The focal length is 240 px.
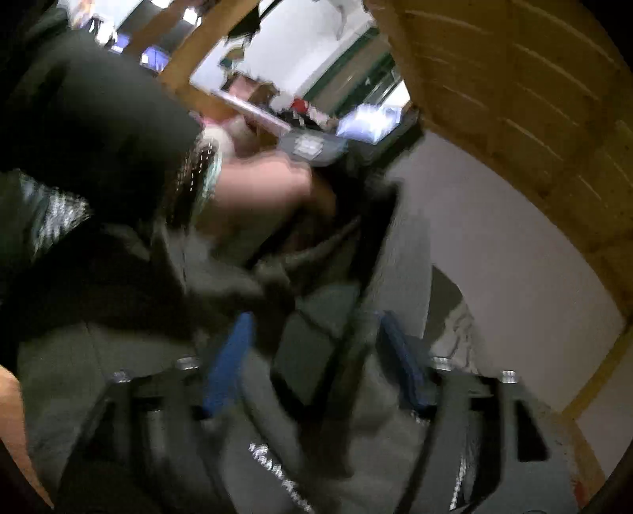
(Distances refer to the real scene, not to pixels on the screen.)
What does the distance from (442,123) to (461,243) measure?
2.132ft

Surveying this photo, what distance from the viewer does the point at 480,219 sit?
97.1 centimetres

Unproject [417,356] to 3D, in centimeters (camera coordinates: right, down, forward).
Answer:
(4.0, 3.9, 8.2)

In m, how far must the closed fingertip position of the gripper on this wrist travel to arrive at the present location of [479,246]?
1.160

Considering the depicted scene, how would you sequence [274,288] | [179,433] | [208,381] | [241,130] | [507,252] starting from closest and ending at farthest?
[179,433] < [208,381] < [274,288] < [241,130] < [507,252]

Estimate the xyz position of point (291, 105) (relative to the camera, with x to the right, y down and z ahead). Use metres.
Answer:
(-0.176, -1.231, 1.695)

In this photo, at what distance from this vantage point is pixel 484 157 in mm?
952

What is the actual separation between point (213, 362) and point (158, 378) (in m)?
0.023

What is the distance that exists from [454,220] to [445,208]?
0.076 meters

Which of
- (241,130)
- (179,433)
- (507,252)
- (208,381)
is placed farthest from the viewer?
(507,252)

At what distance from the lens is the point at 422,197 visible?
1.147 metres

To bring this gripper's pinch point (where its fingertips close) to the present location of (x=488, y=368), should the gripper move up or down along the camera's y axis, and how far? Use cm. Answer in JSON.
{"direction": "down", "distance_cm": 50.9}

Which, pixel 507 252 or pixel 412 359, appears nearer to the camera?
pixel 412 359

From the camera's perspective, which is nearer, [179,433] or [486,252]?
[179,433]

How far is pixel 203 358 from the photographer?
0.081m

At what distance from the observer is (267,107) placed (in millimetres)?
1413

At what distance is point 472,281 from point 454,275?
0.097 meters

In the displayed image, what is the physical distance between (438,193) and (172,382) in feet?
4.258

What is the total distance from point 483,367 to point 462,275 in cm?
48.3

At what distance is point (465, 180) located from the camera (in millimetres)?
1022

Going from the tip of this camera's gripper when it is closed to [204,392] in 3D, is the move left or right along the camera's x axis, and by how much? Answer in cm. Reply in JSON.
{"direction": "left", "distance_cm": 3.7}

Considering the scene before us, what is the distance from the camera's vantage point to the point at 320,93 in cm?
175.4

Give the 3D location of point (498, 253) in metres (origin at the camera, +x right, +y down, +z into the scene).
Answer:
(0.882, -0.017, 0.911)

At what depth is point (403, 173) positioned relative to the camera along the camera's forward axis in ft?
3.987

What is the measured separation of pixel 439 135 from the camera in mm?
1109

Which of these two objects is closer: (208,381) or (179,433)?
(179,433)

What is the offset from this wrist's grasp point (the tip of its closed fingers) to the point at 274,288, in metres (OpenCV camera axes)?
(-0.031, -0.013, 0.054)
